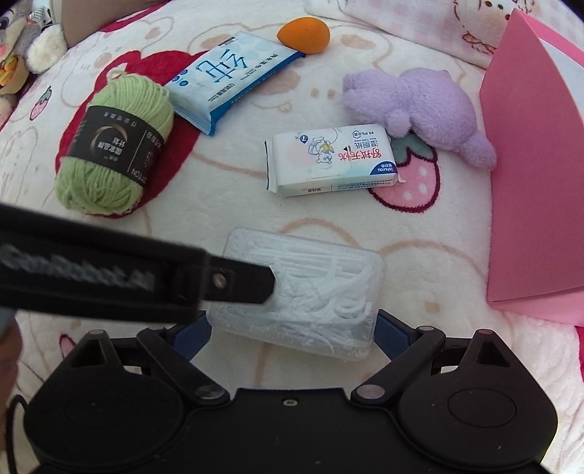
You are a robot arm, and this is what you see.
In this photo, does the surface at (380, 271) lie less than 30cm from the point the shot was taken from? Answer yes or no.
yes
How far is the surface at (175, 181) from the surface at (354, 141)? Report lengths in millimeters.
135mm
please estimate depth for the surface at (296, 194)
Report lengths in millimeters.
173mm
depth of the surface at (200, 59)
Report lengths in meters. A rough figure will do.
0.20m
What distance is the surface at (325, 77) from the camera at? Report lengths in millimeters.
200mm
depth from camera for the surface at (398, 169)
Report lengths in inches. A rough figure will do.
7in
